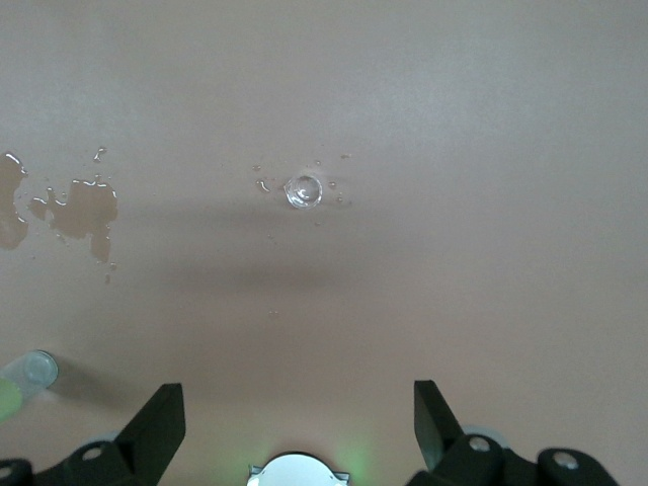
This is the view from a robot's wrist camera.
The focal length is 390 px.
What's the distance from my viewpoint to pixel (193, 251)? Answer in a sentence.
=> The distance from the camera to pixel (193, 251) is 643 mm.
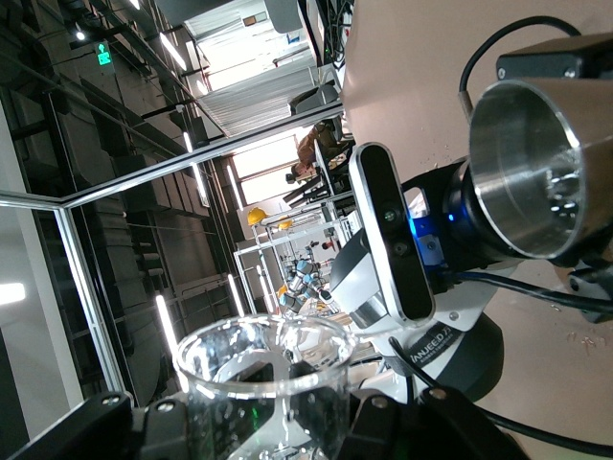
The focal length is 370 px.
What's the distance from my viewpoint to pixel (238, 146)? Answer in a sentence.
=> The distance from the camera to pixel (238, 146) is 1393 mm.
